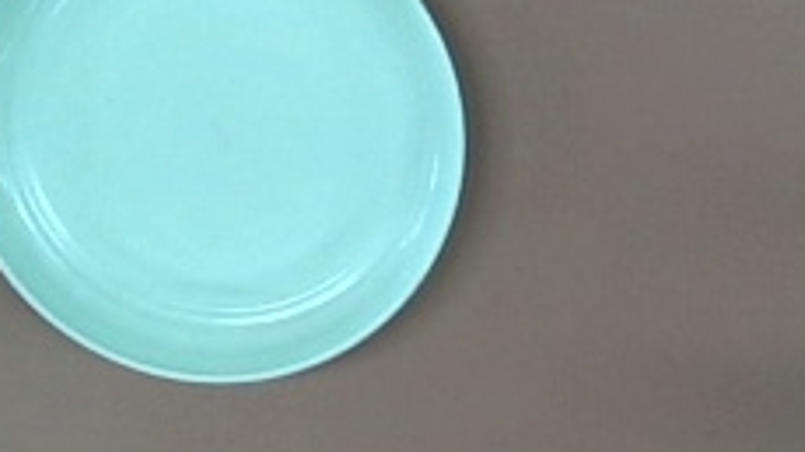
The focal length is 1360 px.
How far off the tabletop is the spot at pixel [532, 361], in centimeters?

0.0

